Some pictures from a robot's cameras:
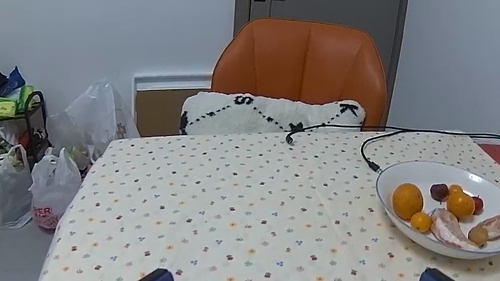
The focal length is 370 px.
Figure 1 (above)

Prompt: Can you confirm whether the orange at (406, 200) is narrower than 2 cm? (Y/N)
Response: N.

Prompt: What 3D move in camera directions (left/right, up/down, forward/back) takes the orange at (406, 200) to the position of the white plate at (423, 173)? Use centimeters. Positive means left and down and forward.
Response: -5.0, -3.5, +8.4

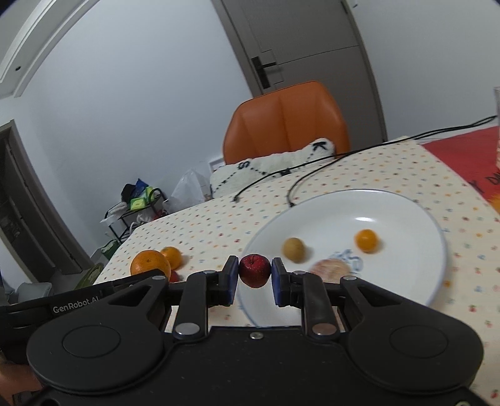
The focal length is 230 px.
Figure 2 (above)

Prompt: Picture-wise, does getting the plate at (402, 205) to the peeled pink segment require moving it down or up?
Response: down

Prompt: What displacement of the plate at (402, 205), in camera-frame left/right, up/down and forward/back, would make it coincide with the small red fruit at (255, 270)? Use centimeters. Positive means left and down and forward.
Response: +15.9, +3.5, -9.4

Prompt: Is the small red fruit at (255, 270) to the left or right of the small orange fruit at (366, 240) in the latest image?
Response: left

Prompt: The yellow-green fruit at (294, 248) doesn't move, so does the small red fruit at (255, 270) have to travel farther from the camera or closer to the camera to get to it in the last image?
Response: farther

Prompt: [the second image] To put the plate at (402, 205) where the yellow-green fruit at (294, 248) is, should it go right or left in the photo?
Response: left

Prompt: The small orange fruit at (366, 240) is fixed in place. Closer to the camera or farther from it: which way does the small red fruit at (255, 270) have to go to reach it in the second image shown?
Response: farther

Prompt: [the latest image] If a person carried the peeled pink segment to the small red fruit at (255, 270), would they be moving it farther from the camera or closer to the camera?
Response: closer

